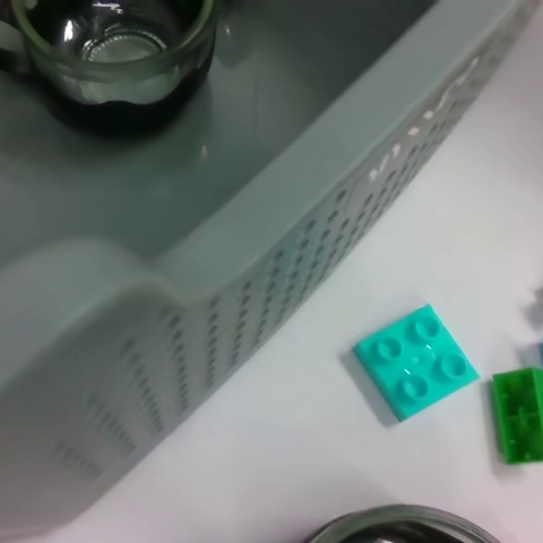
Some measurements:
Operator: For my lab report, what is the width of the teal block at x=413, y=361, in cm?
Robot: Approximately 3 centimeters.
